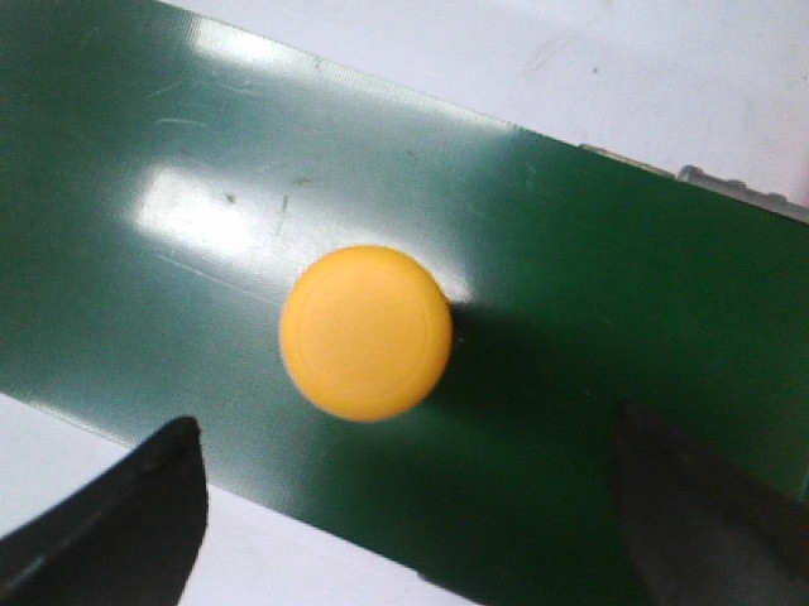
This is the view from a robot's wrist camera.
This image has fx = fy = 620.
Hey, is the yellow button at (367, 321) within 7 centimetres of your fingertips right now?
yes
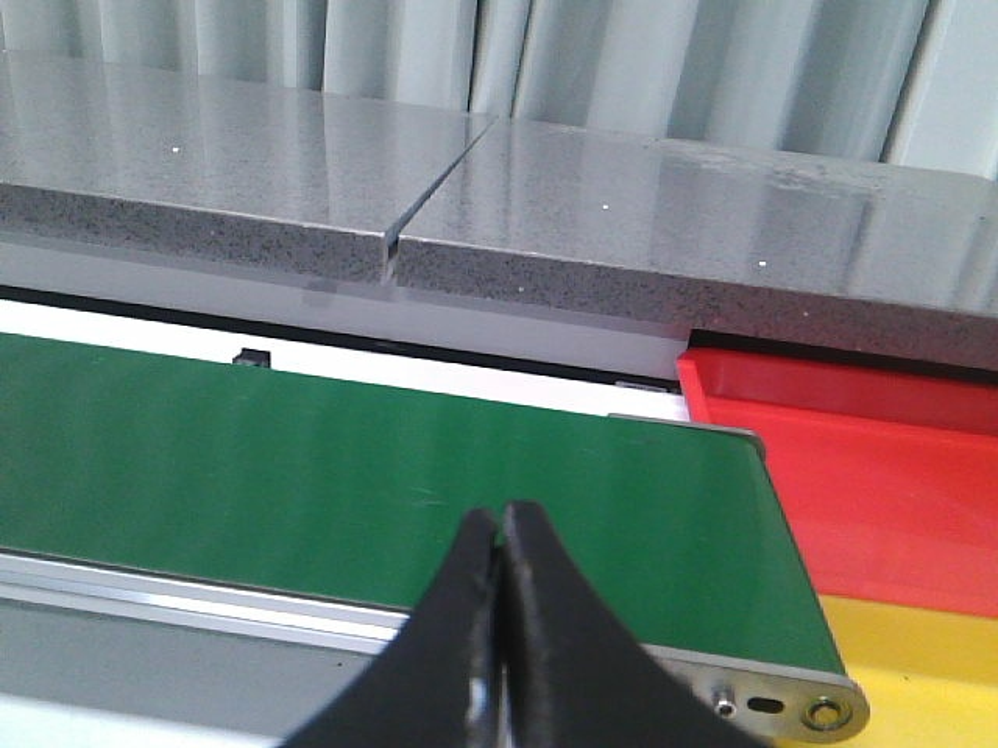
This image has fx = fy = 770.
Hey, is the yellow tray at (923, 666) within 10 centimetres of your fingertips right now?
no
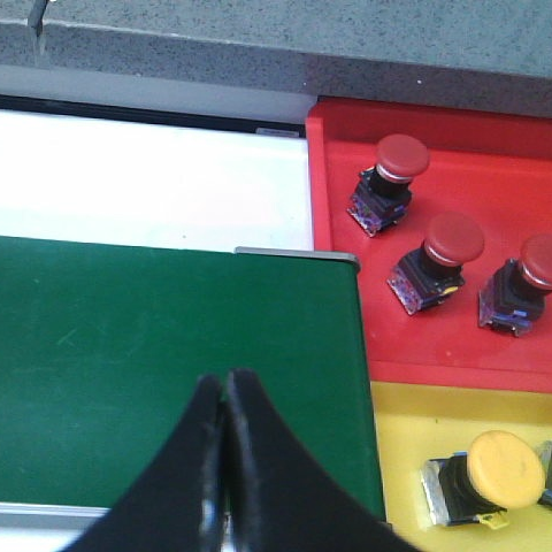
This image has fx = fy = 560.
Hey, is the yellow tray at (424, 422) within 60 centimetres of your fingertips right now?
yes
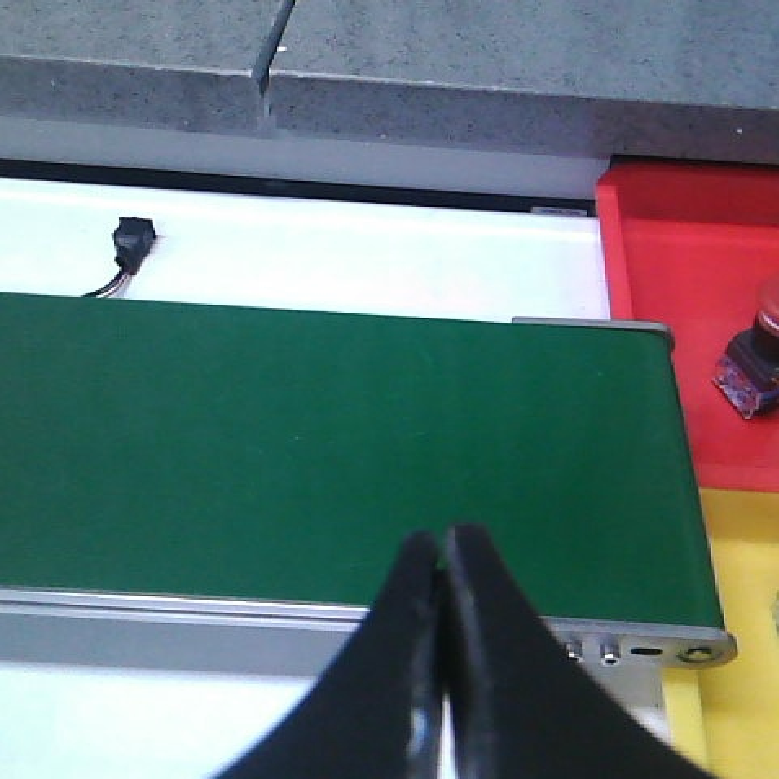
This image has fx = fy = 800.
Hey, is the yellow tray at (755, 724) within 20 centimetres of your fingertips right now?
no
